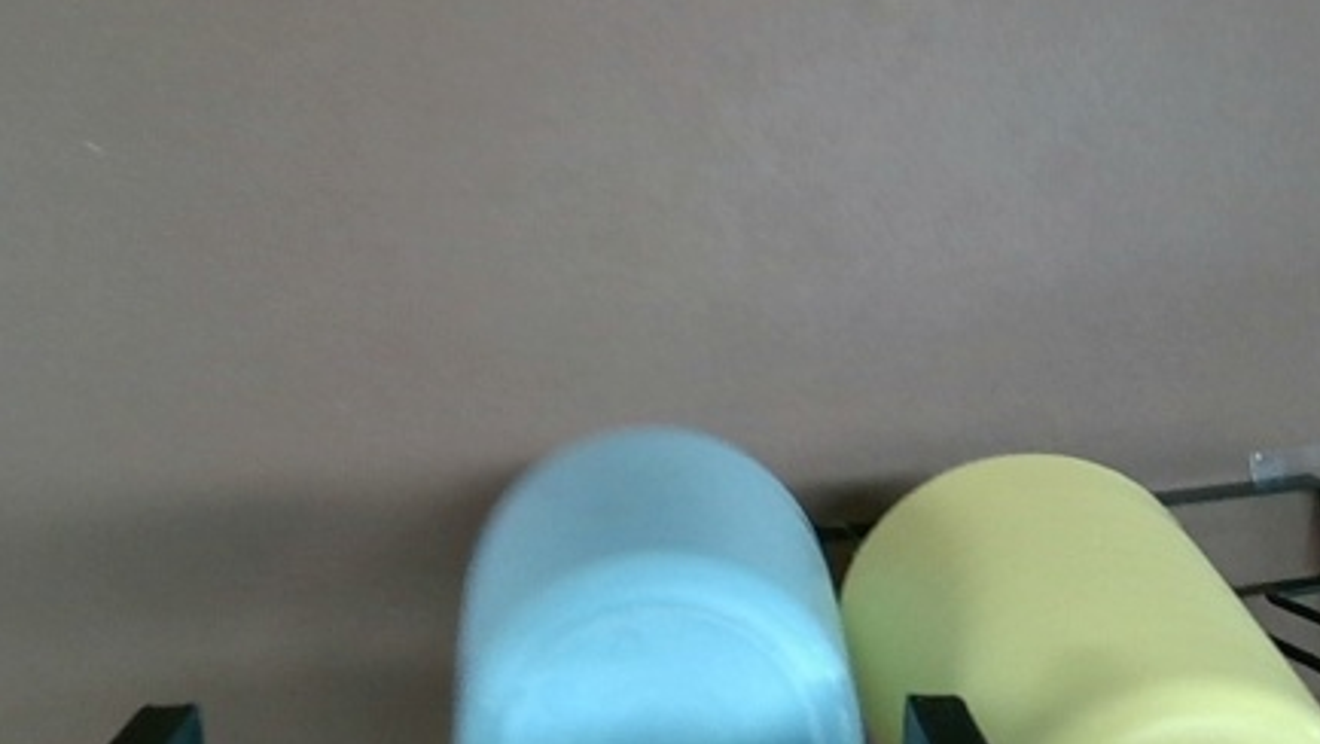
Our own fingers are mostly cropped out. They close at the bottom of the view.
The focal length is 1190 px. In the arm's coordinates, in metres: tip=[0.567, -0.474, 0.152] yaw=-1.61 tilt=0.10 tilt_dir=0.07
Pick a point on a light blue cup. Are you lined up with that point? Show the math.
Light blue cup: pixel (656, 696)
Spot straight below the gripper: (564, 701)
Offset right in the image ≈ 0.014 m
Offset up in the image ≈ 0.001 m
Image right, in the arm's axes = (cos(yaw), sin(yaw)) = (cos(-1.61), sin(-1.61)) = (-0.039, -0.999)
Image up, in the arm's axes = (-sin(yaw), cos(yaw)) = (0.999, -0.039)
Move = offset right × image right + offset up × image up = 0.014 × (-0.039, -0.999) + 0.001 × (0.999, -0.039) = (0.000, -0.014) m
Goal = tip + move = (0.567, -0.474) + (0.000, -0.014) = (0.567, -0.488) m
Length of the move = √(0.000² + (-0.014)²) = 0.014 m
Lined up (within 0.02 m)? 0.014 < 0.02, so yes
